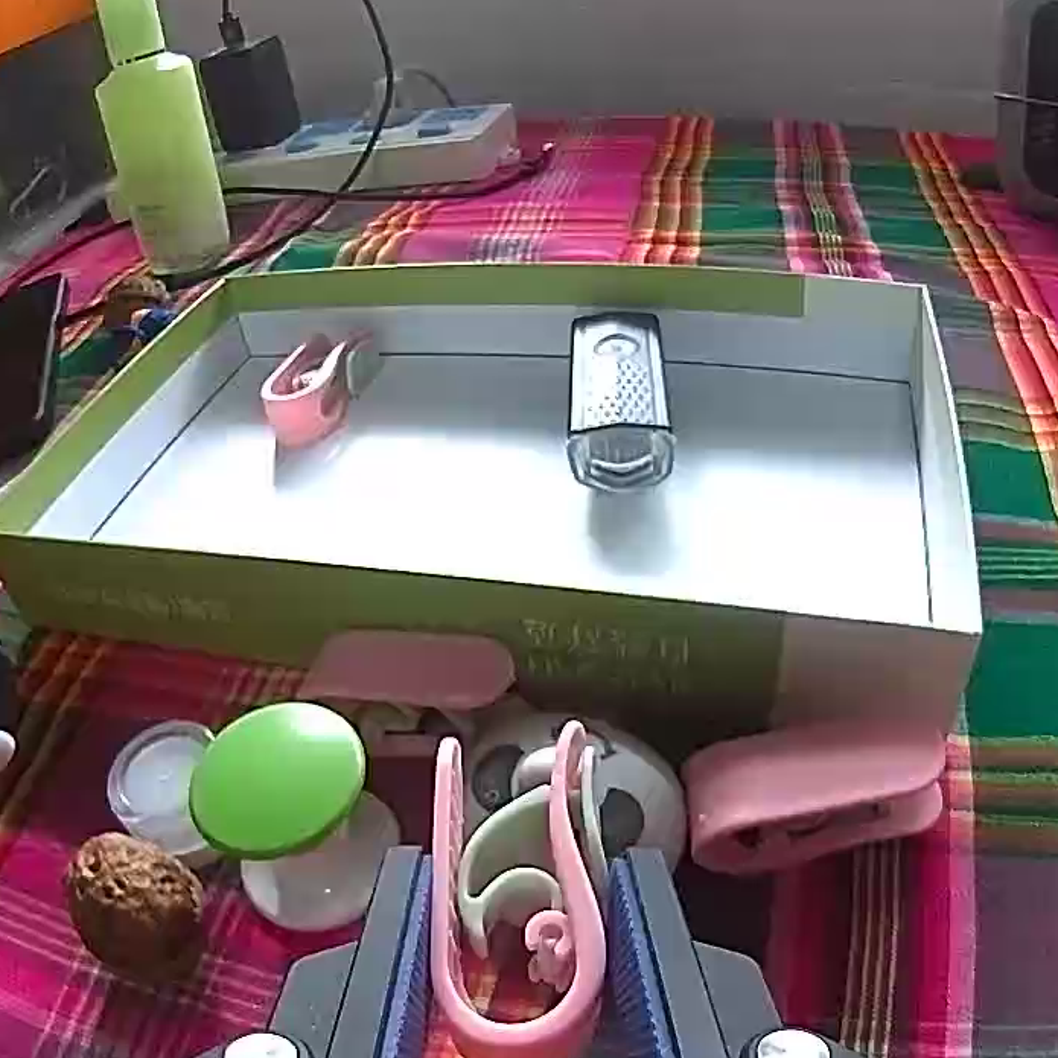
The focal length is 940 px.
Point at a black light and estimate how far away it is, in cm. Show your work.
Location: (614, 399)
Edges: (570, 401), (667, 401)
Size in the image = 667 - 570 = 97 px
Real size: about 2.6 cm
Distance from the camera = focal length * real size / size in the image = 940 * 2.6 / 97 = 25.2 cm
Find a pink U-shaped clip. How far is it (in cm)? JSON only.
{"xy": [510, 1045], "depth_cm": 10.1}
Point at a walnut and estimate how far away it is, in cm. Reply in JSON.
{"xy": [136, 901], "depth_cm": 15.1}
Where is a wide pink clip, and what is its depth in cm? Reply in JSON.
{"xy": [822, 790], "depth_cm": 15.2}
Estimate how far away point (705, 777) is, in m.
0.162
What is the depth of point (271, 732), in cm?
16.8
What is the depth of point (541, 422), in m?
0.275
